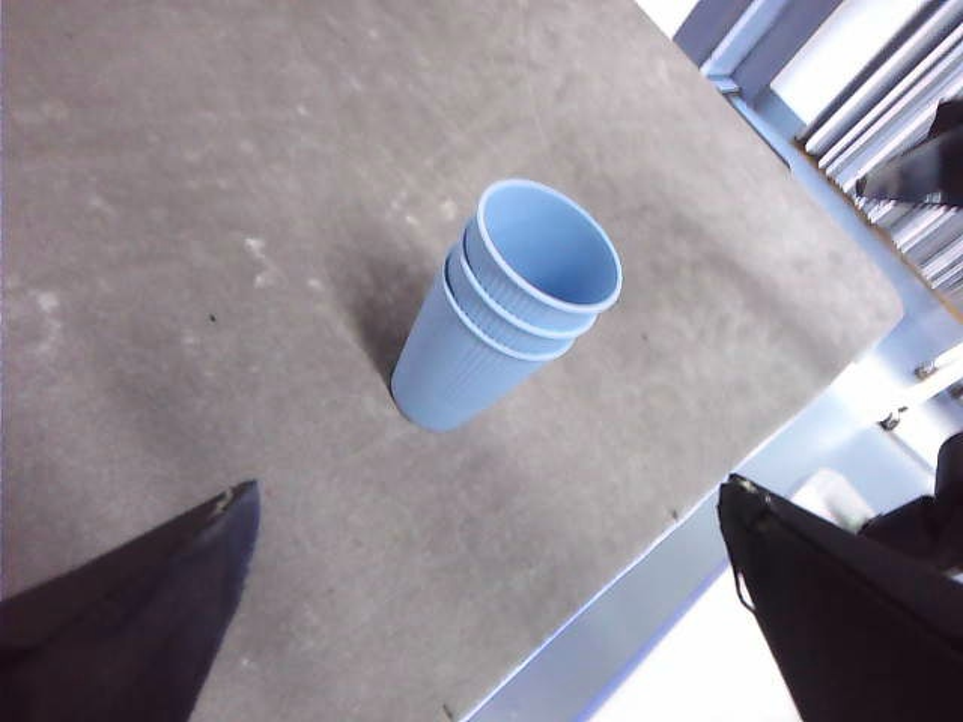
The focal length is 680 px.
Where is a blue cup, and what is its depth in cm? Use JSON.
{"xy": [527, 339], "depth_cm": 33.2}
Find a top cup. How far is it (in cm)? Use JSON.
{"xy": [543, 259], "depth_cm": 38.3}
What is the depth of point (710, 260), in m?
0.718
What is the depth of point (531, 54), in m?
0.784
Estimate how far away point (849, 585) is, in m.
0.094
